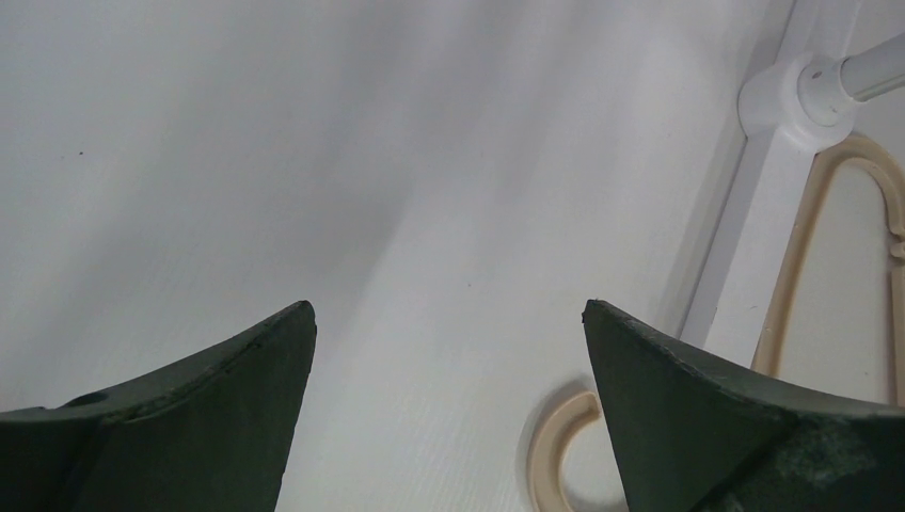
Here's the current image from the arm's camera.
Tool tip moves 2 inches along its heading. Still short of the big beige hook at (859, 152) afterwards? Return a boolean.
true
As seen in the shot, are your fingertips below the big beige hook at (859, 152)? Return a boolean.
true
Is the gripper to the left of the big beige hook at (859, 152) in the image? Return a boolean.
true
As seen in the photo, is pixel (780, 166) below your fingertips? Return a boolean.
false
